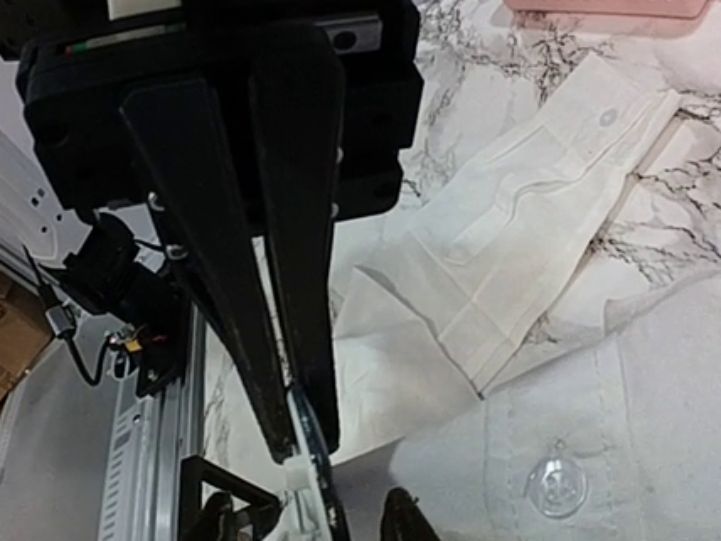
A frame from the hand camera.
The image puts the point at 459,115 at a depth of 43.1 centimetres.
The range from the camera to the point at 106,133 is 12.0 centimetres.
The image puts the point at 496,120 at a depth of 39.6 centimetres.
